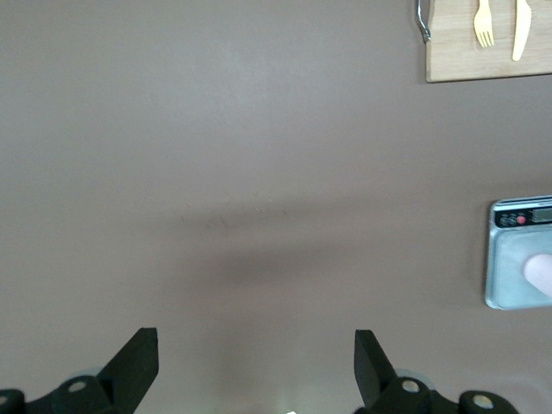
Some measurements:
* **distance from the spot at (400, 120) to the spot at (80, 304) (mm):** 633
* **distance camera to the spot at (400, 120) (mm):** 542
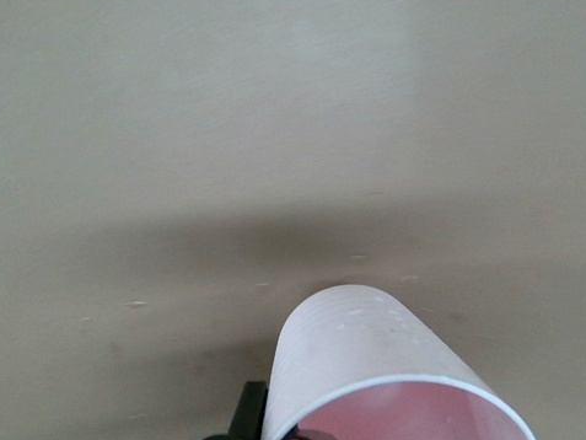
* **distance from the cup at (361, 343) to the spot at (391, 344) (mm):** 9
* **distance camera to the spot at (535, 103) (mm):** 221
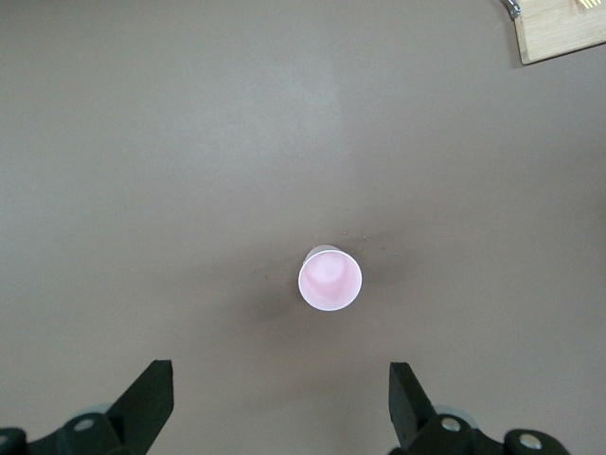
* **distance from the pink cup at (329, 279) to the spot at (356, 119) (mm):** 222
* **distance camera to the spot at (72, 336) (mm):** 528
